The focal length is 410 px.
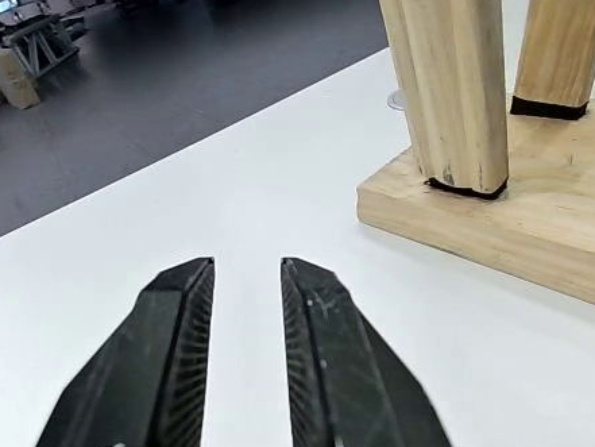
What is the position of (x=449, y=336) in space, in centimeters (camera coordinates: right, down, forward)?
(6.9, 5.2, 19.1)

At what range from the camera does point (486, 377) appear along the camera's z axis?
17.2 centimetres

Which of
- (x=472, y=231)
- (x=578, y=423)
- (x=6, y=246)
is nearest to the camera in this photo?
(x=578, y=423)

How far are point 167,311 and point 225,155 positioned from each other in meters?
0.328

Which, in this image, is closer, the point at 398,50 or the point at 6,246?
the point at 398,50

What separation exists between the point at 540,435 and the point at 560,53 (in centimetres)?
20.5

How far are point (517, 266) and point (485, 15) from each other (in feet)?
0.363

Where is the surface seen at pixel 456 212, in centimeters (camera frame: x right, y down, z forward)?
(7.9, -0.5, 21.4)

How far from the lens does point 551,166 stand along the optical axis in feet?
0.748

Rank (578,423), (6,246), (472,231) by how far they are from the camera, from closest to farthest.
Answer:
(578,423) < (472,231) < (6,246)

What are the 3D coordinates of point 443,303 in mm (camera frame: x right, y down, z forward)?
(71, 39, 207)

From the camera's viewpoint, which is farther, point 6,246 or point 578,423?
point 6,246

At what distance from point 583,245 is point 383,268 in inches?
3.47

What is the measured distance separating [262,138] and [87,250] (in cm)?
18.9

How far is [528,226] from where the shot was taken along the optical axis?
196mm

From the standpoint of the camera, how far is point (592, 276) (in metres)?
0.182

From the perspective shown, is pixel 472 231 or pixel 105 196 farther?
pixel 105 196

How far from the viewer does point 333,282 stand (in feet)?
0.259

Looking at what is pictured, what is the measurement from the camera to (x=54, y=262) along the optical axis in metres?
0.298

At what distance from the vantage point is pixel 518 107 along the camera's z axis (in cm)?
27.7

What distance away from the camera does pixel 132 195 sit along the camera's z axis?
35.7cm

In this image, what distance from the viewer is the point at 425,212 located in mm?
225

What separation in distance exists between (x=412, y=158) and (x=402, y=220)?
0.139 feet
